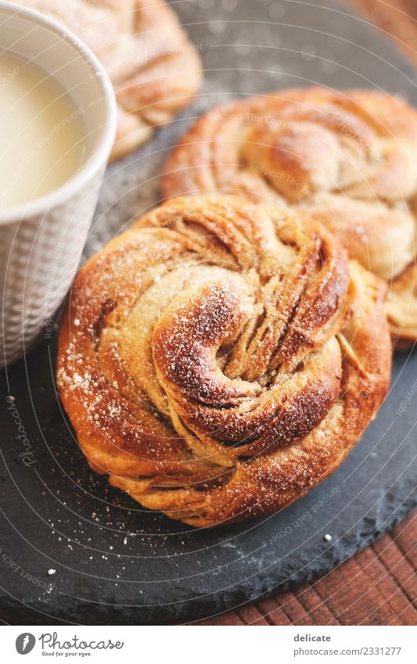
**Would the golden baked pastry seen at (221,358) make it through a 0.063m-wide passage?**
no

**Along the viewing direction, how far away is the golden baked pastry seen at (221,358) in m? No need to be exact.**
about 0.32m

